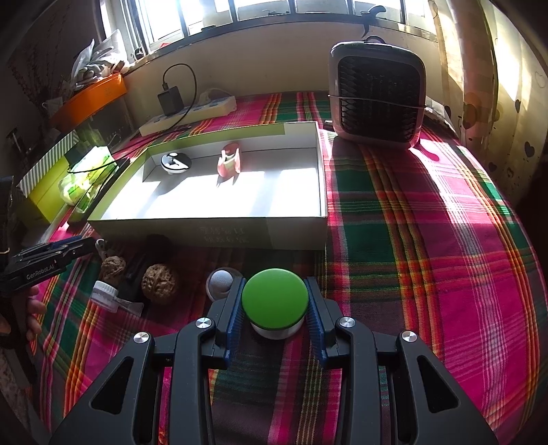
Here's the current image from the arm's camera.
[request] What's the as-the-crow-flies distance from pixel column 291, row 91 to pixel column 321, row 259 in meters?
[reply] Looks like 0.484 meters.
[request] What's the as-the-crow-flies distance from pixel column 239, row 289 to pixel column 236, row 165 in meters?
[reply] Looks like 0.150 meters.
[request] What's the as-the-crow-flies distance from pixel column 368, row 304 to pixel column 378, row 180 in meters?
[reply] Looks like 0.130 meters.
